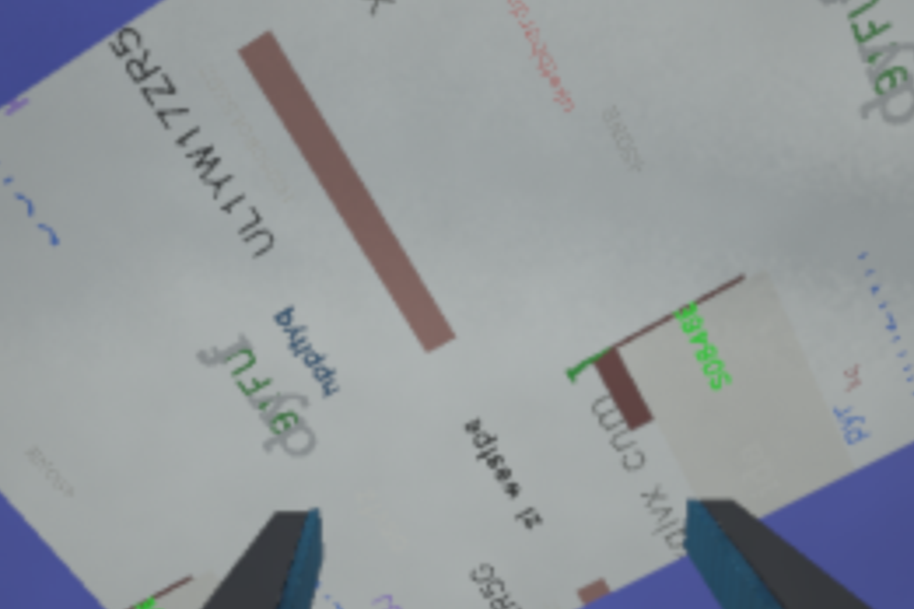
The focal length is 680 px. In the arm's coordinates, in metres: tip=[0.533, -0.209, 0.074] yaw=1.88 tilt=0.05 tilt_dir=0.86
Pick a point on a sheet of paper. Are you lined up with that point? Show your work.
Sheet of paper: at (506, 197)
Where the gripper would land: (457, 330)
Offset right in the picture: about 0.013 m
Offset up in the picture: about 0.036 m
Picture right, in the arm's axes = (cos(yaw), sin(yaw)) = (cos(1.88), sin(1.88)) = (-0.304, 0.953)
Picture up, in the arm's axes = (-sin(yaw), cos(yaw)) = (-0.953, -0.304)
Move = offset right * picture right + offset up * picture up = 0.013 * (-0.304, 0.953) + 0.036 * (-0.953, -0.304) = (-0.038, 0.001) m
Target = tip + move = (0.533, -0.209) + (-0.038, 0.001) = (0.495, -0.208) m
Distance to move = sqrt((-0.038)^2 + 0.001^2) = 0.038 m
Lined up (within 0.02 m)? 0.038 >= 0.02, so no
